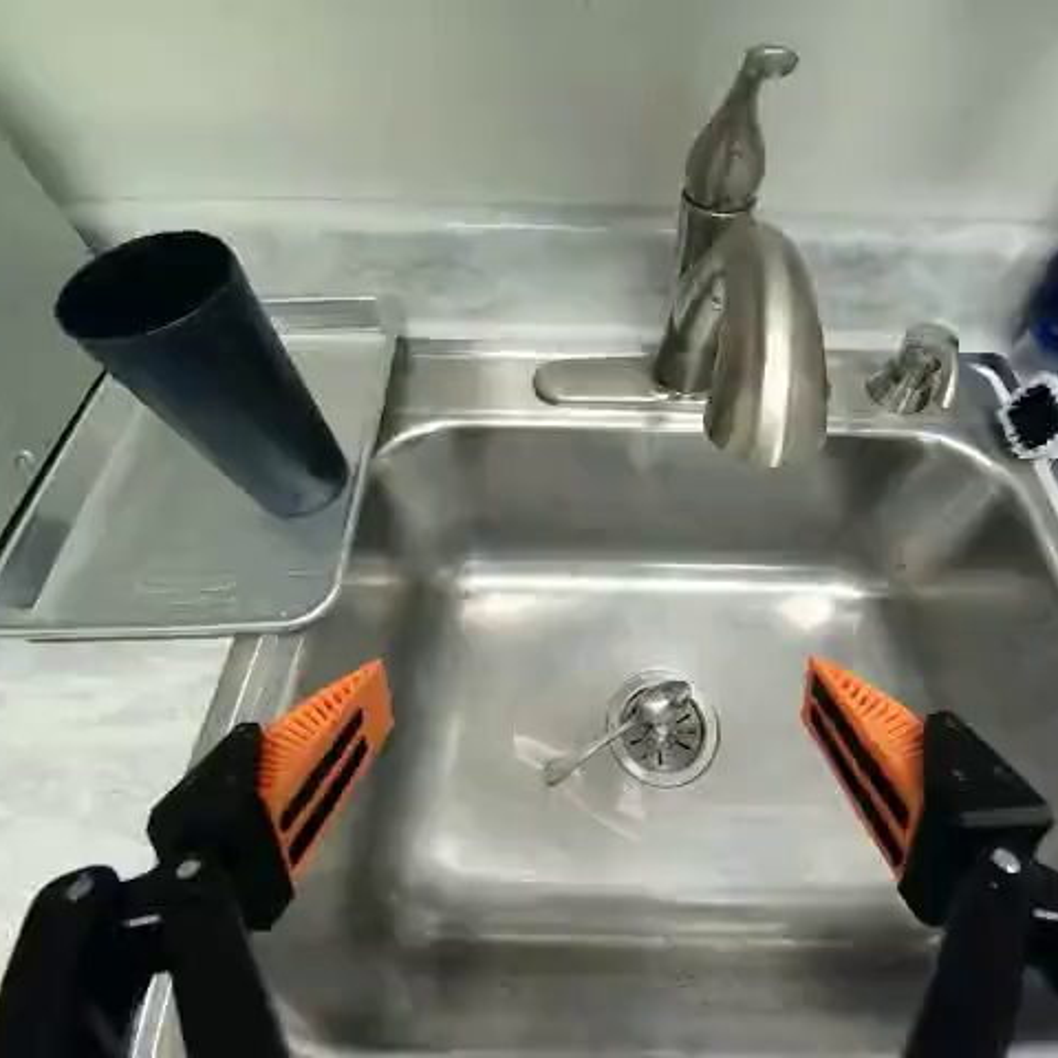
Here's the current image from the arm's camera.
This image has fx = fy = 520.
Input: Sharing only one half of the picture, left or right, which half would mostly leave out the tall dark cup?
1: right 2: left
Output: 1: right
Input: If you cut the photo in half but wanted to keep the faucet, which half would you keep, left or right?
1: right 2: left
Output: 1: right
Input: If I flick the tall dark cup sideways toward whichever left-or-right border of the image is farthest, does it go left or right?
1: left 2: right
Output: 2: right
Input: Assuming grippers parked at each side edge of the image and the closer one picks things up, will the right gripper pick up the faucet?
1: yes 2: no
Output: 1: yes
Input: Which side edge, right or left, would the metal tray near (153, 587) leave the frame through if it took the shortest horizontal path out?
1: right 2: left
Output: 2: left
Input: To spot the metal tray near (153, 587) near the end of an edge-to-edge sweep of the photo, should the sweep begin at the right or left edge?
1: left 2: right
Output: 2: right
